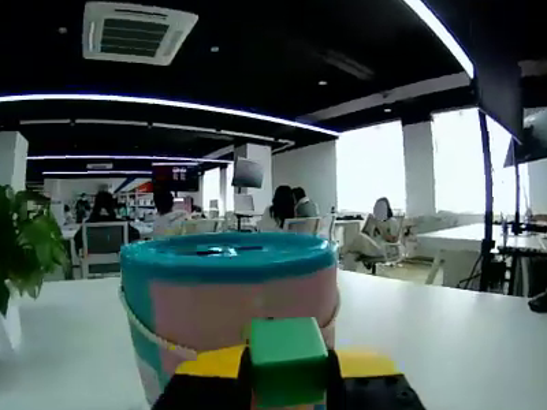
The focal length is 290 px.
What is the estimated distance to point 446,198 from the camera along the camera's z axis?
4.176 metres

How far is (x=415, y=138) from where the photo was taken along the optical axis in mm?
4594

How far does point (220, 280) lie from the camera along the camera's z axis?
166mm

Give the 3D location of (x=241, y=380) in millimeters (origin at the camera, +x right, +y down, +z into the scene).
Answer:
(-12, 61, 87)

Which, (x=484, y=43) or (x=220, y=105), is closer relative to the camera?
(x=484, y=43)

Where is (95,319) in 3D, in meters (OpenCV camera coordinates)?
(-0.402, 0.247, 0.515)

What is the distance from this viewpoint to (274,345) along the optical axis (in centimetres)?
11.2

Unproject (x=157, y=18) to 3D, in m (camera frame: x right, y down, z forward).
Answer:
(-0.931, -1.508, 1.817)

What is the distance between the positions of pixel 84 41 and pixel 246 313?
9.236ft

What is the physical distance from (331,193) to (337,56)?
3.105 meters

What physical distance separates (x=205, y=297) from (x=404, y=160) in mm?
5231

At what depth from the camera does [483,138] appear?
2.764ft

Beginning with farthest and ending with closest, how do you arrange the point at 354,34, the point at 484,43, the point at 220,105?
the point at 220,105 → the point at 354,34 → the point at 484,43

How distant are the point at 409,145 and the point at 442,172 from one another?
2.587 feet

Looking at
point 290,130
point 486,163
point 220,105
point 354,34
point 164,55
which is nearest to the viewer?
point 486,163

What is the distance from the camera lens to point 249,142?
5.992m

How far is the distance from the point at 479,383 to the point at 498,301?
1.251 ft

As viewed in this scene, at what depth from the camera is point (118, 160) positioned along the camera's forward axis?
5488mm

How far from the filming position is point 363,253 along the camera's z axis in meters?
3.055

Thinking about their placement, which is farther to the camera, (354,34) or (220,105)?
(220,105)

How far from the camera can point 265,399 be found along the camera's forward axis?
99 mm

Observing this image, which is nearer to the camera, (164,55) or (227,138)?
(164,55)

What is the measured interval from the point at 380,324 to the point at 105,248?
245.7 cm
